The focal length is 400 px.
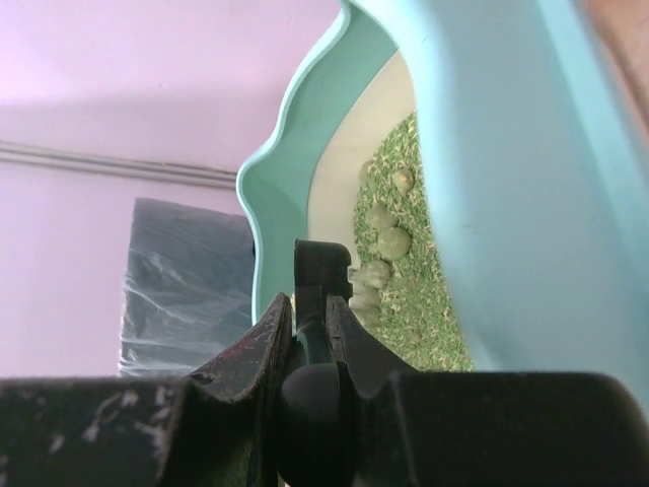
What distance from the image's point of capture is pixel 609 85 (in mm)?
159

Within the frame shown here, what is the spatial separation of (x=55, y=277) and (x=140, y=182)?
0.865 ft

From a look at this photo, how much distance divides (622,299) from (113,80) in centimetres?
75.3

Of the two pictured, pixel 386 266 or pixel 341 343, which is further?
pixel 386 266

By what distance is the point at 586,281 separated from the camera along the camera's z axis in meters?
0.140

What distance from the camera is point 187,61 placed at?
2.082ft

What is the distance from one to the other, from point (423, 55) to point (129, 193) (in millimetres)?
846

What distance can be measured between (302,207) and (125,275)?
0.194 m

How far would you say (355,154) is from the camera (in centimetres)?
43.0

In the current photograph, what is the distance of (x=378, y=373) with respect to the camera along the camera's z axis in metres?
0.077

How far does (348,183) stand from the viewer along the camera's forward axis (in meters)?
0.455

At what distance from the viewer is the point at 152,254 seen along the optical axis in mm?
397

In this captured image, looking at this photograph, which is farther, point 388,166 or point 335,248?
point 388,166

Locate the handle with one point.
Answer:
[322,304]

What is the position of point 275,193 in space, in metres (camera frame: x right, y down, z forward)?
(-0.052, -0.057, 0.422)

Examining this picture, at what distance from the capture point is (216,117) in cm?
77.1

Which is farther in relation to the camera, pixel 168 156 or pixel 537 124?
pixel 168 156

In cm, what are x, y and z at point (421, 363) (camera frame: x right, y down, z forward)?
(8.8, 10.6, 35.9)
